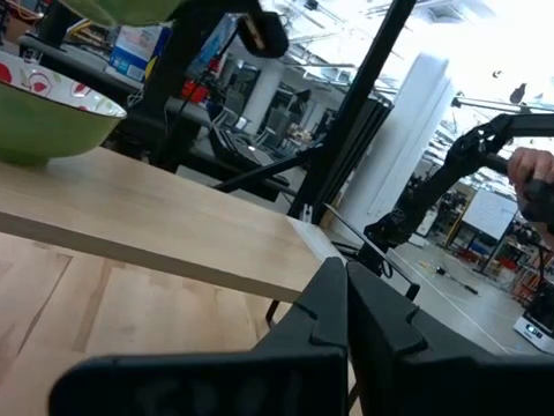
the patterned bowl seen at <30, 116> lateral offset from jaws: left 20.3 centimetres
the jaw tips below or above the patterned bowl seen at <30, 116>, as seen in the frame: below
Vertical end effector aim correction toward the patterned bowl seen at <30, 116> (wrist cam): up
